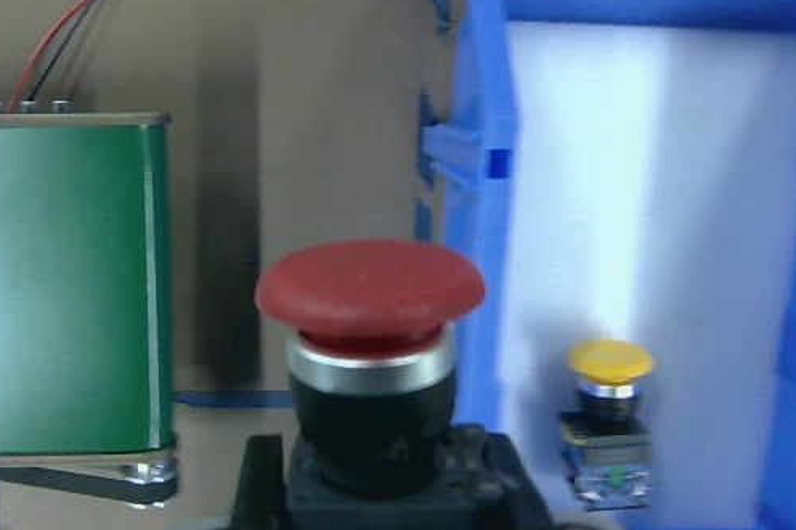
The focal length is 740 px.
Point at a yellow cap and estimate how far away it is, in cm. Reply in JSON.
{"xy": [609, 362], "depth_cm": 35.5}
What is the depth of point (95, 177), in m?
0.324
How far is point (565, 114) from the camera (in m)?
0.360
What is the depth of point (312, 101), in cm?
38.8
